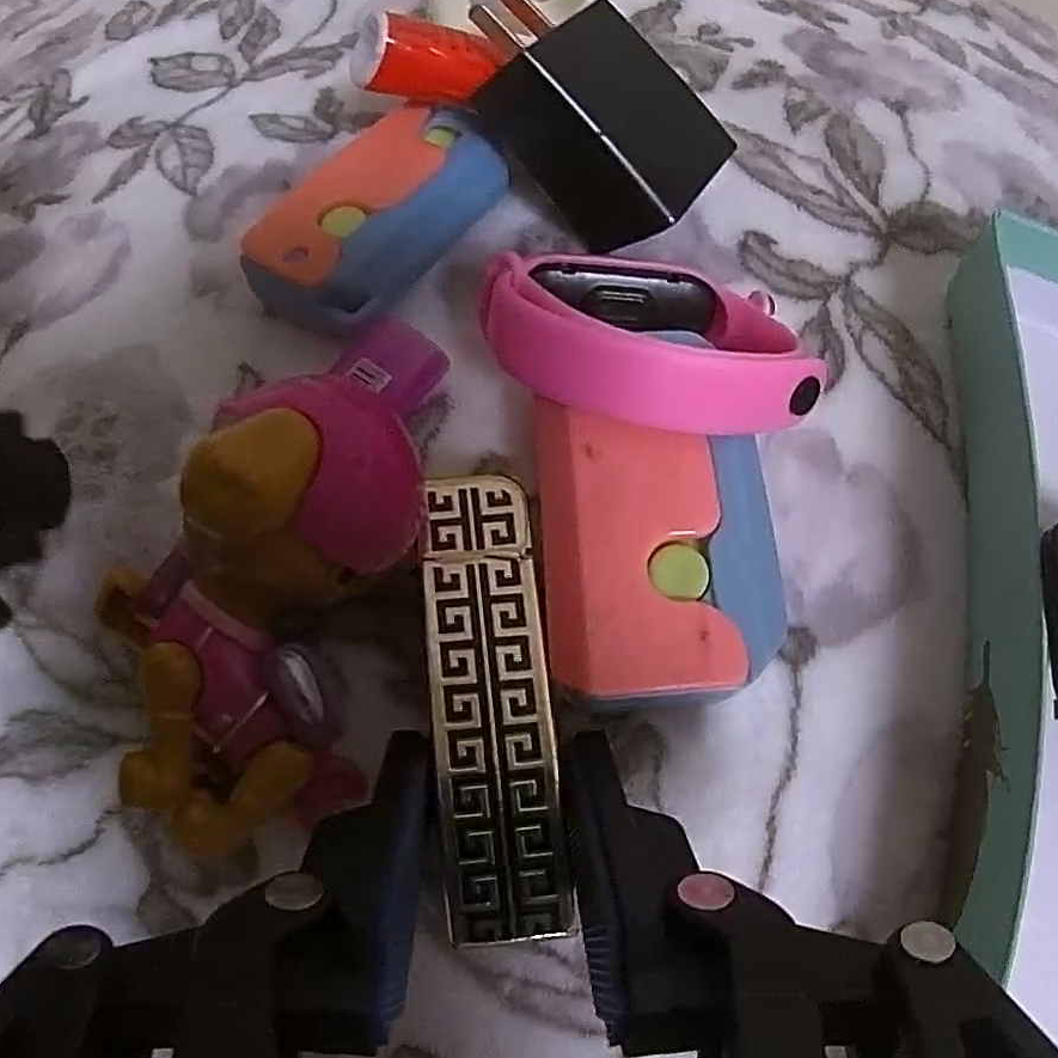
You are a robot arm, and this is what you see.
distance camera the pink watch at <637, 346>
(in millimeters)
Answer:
114 mm
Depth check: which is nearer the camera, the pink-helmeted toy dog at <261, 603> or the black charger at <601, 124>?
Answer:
the pink-helmeted toy dog
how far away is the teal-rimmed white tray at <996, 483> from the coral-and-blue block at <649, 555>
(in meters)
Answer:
0.076 m
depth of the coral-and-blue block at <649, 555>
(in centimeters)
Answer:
11.8 cm
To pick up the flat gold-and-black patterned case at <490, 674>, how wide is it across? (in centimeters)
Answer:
1.9 cm
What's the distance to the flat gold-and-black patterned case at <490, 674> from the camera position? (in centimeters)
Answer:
11.6 cm
